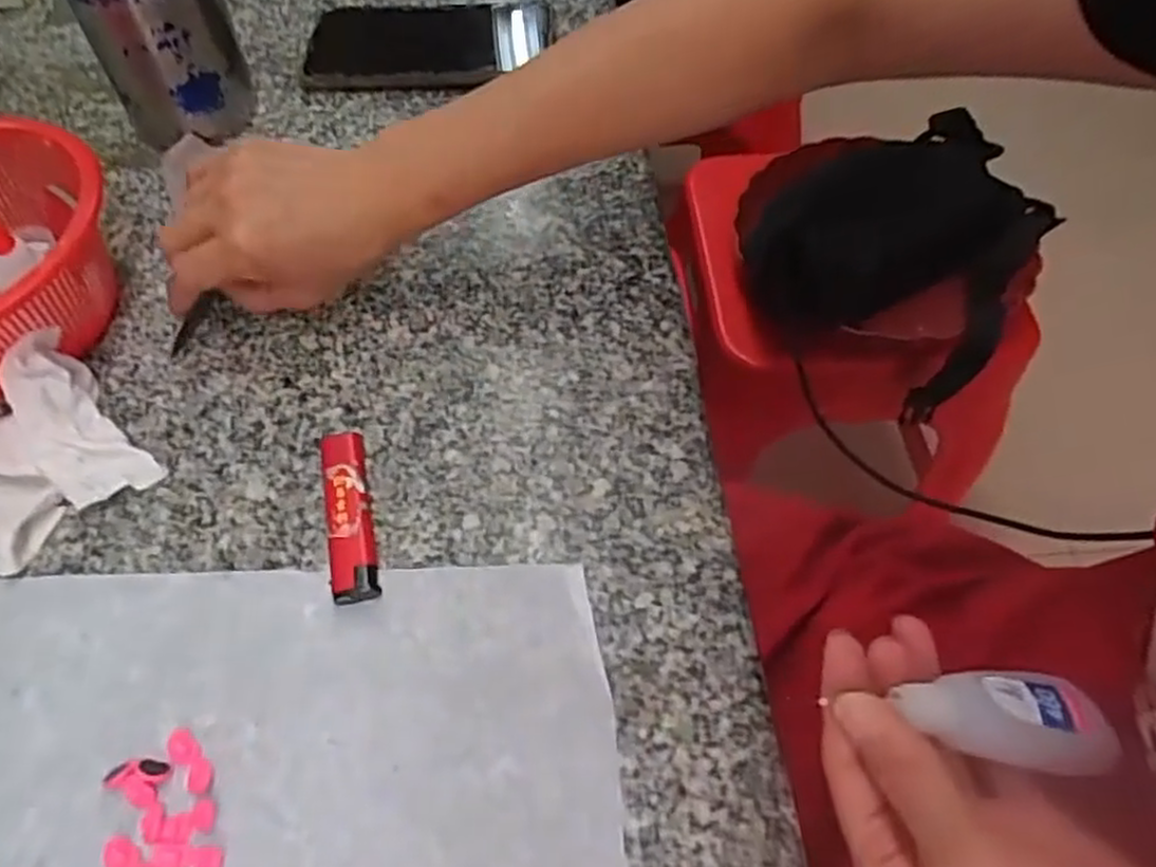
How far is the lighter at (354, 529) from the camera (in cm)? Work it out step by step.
Opposite edges: (344, 432), (357, 603)
Actual size ≈ 7.3 cm
Apparent size = √((357 − 344)² + (603 − 432)²) = 171 px
Focal length ≈ 760 px
Distance = focal length × actual size ÷ apparent size = 760 × 7.3 ÷ 171 = 32.4 cm
